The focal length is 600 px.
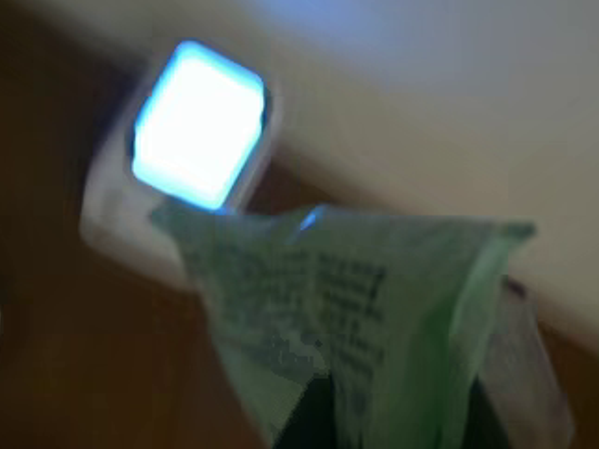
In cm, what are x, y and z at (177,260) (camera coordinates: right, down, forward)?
(-8.2, 2.4, 43.0)

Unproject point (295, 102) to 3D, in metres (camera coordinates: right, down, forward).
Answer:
(-0.002, -0.098, 0.486)

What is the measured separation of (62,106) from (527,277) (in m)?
0.402

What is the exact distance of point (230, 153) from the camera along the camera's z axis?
1.322ft

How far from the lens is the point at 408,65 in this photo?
15.97 inches

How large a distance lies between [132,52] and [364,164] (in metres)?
0.205

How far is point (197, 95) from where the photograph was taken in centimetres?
40.7

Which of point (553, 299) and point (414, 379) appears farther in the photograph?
point (553, 299)

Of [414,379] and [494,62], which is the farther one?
[494,62]

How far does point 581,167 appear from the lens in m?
0.408

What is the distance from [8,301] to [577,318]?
444 millimetres

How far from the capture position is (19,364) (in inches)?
14.85

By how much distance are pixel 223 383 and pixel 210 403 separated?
1.5cm

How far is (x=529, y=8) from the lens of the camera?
1.085 feet

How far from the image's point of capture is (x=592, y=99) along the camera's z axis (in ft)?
1.179

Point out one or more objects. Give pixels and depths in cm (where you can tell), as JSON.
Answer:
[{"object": "thin green packet", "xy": [351, 295]}, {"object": "glowing scanner", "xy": [197, 138], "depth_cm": 40.0}]

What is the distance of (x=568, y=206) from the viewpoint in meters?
0.445
